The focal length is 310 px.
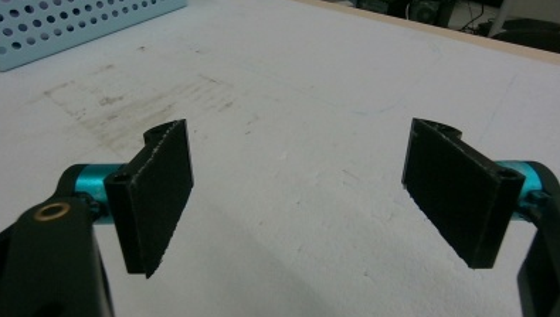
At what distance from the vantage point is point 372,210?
19.6 cm

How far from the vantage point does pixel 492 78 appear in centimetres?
30.3

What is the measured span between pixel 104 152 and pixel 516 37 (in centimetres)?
111.8

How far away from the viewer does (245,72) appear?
0.323 m

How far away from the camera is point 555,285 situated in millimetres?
61

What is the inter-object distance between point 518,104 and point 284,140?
8.29 inches

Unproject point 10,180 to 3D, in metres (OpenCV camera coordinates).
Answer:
(-0.199, 0.016, 0.221)

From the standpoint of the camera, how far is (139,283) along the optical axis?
165mm

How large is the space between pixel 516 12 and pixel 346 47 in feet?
5.036

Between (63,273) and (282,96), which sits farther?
(282,96)

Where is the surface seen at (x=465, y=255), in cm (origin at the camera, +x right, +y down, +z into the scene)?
(4.9, 2.6, 8.3)

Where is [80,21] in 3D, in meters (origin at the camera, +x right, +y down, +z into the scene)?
(-0.253, -0.173, 0.380)

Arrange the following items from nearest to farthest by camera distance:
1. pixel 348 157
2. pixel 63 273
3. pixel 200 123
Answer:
pixel 63 273 < pixel 348 157 < pixel 200 123

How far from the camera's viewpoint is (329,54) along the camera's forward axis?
347mm

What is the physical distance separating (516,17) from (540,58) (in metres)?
1.449

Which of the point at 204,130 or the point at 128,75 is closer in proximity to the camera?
the point at 204,130

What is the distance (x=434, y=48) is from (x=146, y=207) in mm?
370

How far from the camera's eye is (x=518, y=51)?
0.347m

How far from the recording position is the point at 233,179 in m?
0.217

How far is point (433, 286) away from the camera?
0.529ft

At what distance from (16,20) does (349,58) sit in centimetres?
37.0

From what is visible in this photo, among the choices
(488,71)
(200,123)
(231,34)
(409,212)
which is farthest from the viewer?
(231,34)

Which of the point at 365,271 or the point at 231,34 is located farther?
the point at 231,34
